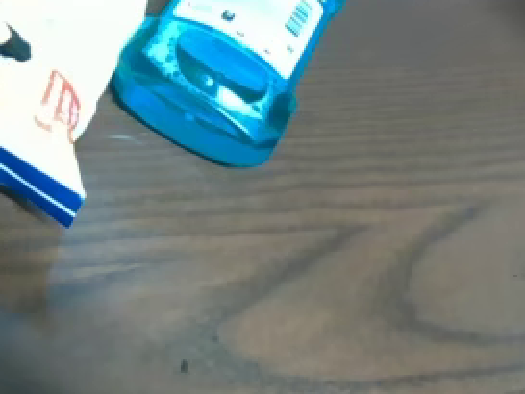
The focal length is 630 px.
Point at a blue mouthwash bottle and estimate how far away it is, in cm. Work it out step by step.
Pixel: (214, 58)
Endpoints: (171, 4), (303, 70)
Apparent size = √((303 − 171)² + (70 − 4)²) = 148 px
Real size ≈ 6.4 cm
Distance = focal length × real size ÷ apparent size = 630 × 6.4 ÷ 148 = 27.2 cm
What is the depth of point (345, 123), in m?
0.313
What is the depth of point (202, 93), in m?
0.257
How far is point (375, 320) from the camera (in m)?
0.273
